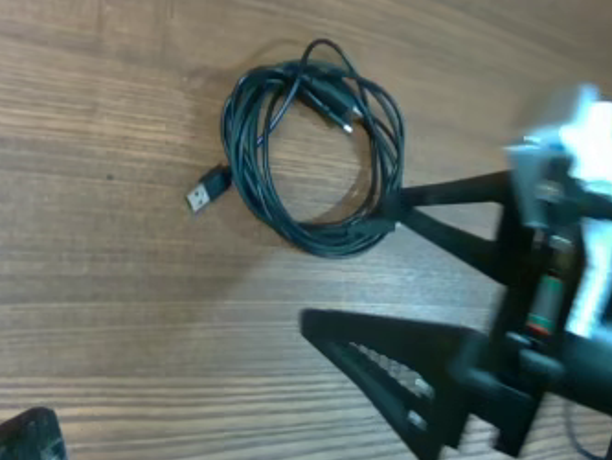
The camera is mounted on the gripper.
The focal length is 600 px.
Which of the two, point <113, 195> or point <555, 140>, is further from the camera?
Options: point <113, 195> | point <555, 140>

point <113, 195>

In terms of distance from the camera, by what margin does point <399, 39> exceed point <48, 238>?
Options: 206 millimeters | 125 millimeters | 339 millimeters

125 millimeters

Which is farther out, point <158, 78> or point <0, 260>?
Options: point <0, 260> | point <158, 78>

point <158, 78>

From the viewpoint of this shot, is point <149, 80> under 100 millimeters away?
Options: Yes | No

No

